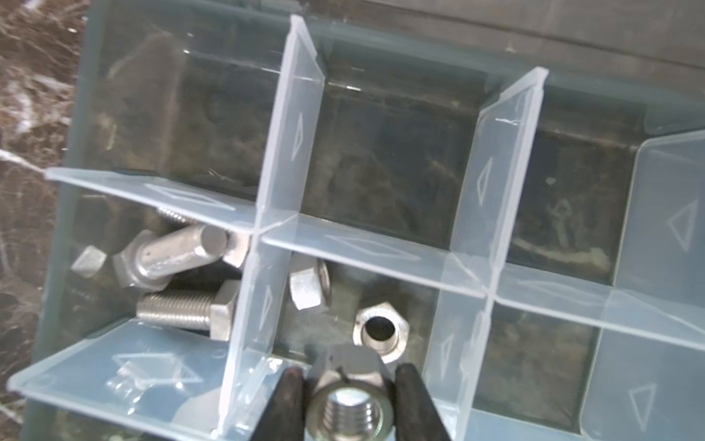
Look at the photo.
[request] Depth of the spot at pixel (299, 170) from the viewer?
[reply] 13.6 centimetres.
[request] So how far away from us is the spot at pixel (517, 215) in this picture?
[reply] 15.1 centimetres.
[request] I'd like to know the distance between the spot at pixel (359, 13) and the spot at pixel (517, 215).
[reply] 11.3 centimetres.
